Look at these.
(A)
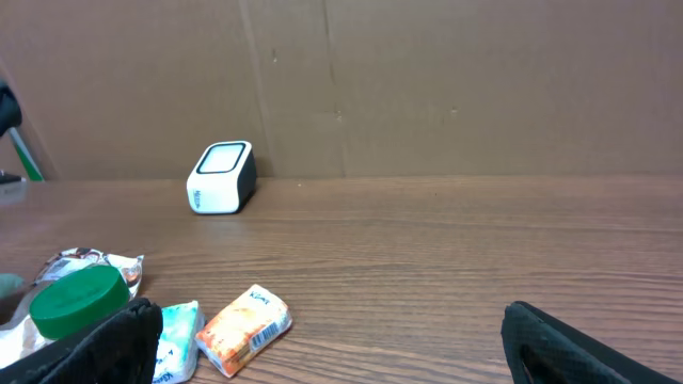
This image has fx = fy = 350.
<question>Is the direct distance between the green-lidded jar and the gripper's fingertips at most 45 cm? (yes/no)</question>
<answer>Yes</answer>
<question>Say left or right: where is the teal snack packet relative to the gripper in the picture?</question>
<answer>left</answer>
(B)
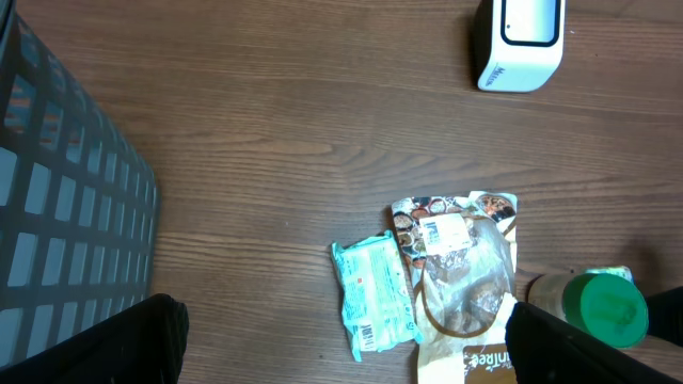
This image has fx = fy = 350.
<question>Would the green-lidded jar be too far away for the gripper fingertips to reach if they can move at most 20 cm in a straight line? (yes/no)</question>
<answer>Yes</answer>
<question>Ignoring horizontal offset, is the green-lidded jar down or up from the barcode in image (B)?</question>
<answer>down</answer>
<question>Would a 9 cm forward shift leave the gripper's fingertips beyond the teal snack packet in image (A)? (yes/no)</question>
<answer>No</answer>
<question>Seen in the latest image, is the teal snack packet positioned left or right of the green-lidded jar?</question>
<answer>left</answer>
